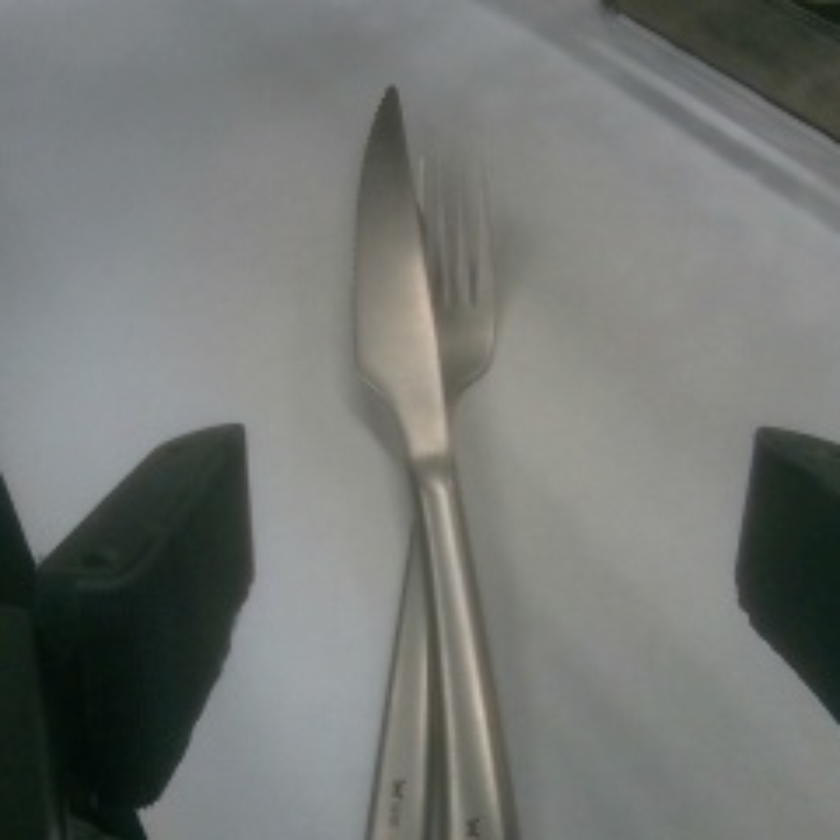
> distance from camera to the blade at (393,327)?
approximately 189 mm
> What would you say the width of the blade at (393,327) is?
approximately 17 mm
